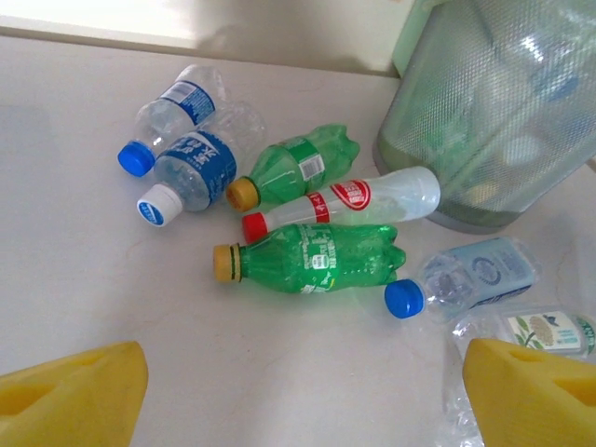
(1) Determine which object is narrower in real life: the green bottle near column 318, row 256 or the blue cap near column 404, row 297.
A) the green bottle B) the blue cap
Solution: B)
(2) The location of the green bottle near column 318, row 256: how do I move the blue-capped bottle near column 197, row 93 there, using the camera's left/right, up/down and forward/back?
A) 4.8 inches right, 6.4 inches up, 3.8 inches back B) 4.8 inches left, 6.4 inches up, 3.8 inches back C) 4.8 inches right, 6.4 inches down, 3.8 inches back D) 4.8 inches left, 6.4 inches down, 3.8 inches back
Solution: C)
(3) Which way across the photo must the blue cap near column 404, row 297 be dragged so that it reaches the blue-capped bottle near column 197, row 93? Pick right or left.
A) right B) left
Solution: B)
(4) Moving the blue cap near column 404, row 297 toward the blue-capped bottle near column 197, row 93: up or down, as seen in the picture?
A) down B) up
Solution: B)
